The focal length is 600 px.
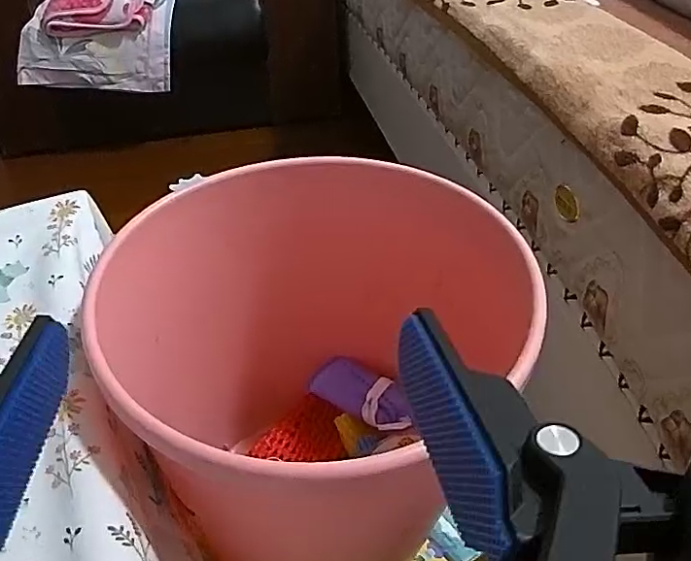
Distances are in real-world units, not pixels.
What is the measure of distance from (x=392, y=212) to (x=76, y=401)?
215 millimetres

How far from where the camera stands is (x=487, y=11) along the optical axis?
2.238 ft

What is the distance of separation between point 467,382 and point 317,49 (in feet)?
4.516

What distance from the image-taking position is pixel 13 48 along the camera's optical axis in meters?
1.188

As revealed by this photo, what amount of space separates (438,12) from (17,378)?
802 millimetres

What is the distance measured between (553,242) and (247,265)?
0.355 m

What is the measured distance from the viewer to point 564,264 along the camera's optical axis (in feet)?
1.930

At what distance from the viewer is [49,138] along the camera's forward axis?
136.6 cm

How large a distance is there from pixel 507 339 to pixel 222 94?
1.231m

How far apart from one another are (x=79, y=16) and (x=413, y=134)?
2.551 ft

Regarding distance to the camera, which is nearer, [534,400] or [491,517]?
[491,517]

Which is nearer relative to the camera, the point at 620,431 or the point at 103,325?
the point at 103,325

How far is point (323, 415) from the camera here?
44.6 cm

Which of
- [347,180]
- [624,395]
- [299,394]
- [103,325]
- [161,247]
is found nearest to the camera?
[103,325]

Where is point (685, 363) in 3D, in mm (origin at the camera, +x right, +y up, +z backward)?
(262, -74, -404)

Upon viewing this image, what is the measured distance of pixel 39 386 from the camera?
9.8 centimetres

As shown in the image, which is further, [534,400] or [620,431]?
[534,400]

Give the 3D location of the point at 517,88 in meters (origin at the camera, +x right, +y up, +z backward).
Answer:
(0.190, 0.195, -0.601)

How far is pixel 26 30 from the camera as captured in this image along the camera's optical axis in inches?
45.29

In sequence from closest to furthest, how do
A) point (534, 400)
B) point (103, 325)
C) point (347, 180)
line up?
point (103, 325) → point (347, 180) → point (534, 400)

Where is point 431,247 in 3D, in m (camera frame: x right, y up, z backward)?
(0.053, 0.019, -0.366)

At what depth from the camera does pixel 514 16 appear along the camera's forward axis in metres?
0.656

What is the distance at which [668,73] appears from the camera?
1.632ft
